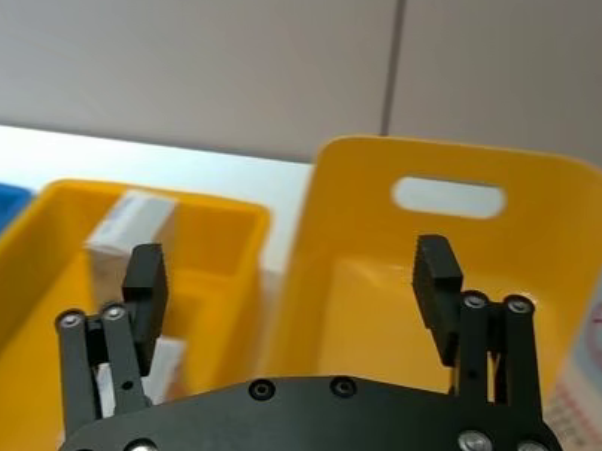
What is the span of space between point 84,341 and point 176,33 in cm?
44.5

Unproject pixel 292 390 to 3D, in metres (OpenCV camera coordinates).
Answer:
(-0.002, 0.035, 0.126)

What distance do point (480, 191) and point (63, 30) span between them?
17.11 inches

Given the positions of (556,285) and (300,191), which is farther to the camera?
(300,191)

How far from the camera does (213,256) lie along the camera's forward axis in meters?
0.443

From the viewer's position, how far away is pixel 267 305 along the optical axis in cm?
43.6

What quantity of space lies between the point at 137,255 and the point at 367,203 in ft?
0.913

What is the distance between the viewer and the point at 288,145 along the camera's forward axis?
580mm

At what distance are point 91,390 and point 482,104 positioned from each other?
45.6 cm

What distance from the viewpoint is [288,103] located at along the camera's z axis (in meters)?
0.553

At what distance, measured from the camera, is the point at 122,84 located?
576mm

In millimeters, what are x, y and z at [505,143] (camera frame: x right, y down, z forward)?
(184, -74, 531)

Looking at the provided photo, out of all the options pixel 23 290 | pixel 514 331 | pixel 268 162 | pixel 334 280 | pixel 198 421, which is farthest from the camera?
pixel 268 162

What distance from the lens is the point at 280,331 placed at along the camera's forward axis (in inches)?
11.54

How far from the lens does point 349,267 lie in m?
0.461

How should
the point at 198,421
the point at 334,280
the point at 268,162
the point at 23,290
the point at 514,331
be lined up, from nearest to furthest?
the point at 198,421, the point at 514,331, the point at 23,290, the point at 334,280, the point at 268,162

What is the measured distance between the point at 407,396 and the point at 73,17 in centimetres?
53.6

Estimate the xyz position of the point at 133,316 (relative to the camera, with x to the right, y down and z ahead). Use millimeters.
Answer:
(-43, 23, 151)

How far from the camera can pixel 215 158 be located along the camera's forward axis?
59.4 centimetres

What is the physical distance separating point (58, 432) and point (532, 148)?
43.9 centimetres

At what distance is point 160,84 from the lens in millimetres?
568

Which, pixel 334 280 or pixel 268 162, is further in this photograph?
pixel 268 162

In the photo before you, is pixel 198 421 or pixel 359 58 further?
pixel 359 58
